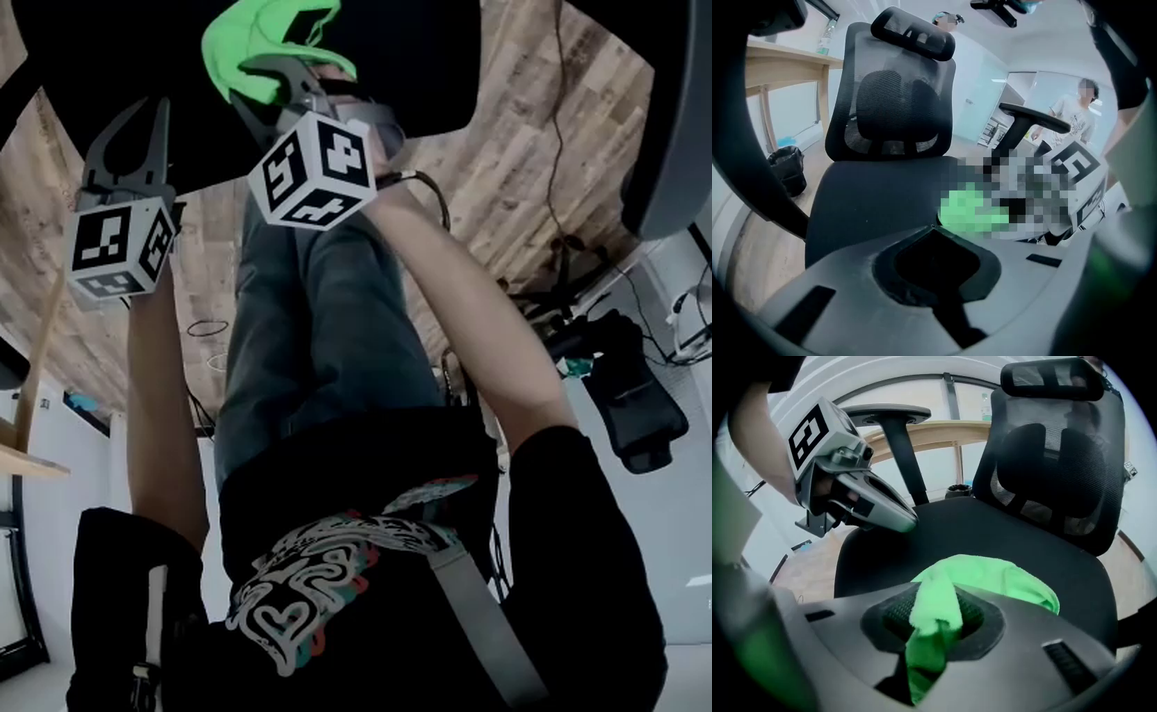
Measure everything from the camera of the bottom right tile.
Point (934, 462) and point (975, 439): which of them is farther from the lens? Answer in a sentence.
That would be point (934, 462).
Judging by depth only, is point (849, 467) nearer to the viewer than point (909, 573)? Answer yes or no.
yes
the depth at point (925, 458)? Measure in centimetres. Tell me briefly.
Somewhere near 123.1 cm.
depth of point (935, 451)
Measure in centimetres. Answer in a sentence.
That's 118.4 cm.
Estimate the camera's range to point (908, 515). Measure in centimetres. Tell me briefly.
12.6 cm.
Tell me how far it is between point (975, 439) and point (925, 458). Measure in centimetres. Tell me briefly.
Close to 97.3 cm.
